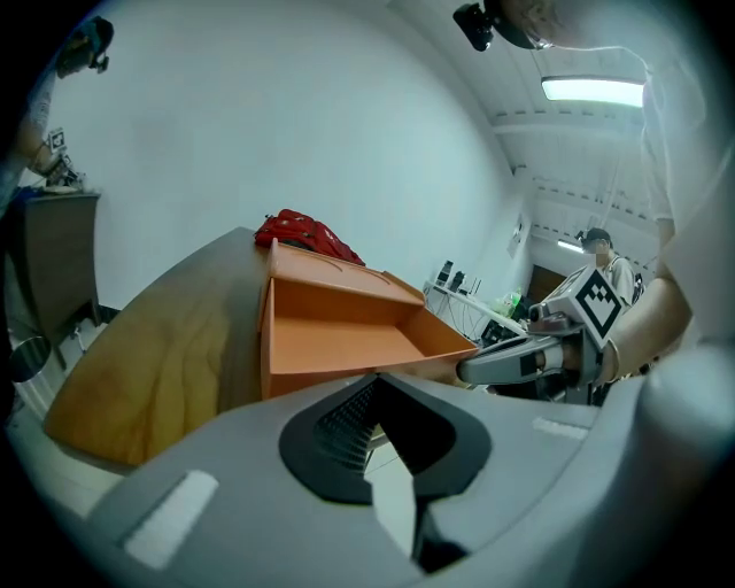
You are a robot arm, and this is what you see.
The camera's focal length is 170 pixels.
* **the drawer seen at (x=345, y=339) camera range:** 218 mm
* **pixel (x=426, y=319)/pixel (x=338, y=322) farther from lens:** pixel (x=426, y=319)
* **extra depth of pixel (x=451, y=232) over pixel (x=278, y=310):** 1315 mm
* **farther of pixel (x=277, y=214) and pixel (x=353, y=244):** pixel (x=353, y=244)
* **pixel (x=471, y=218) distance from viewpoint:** 1564 mm
